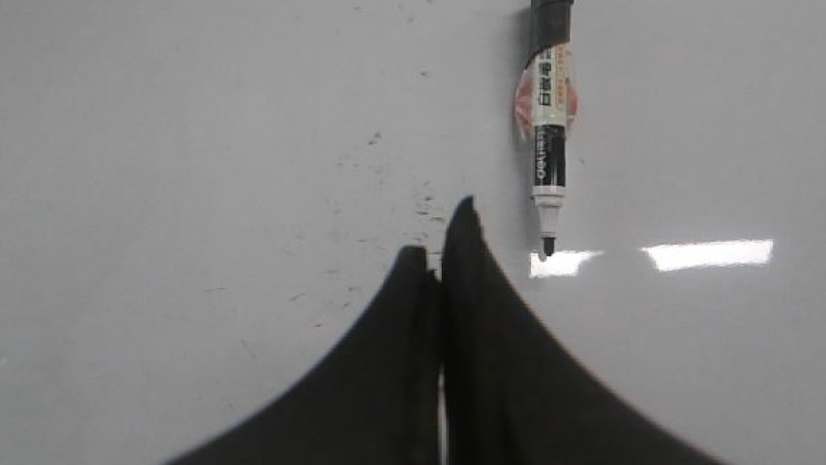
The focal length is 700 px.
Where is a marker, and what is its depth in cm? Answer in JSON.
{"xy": [547, 108], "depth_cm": 31.9}
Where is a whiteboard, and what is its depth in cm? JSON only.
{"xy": [203, 108], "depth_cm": 35.5}
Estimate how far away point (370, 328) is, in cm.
9.3
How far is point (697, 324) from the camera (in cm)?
31.8
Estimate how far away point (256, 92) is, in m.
0.355
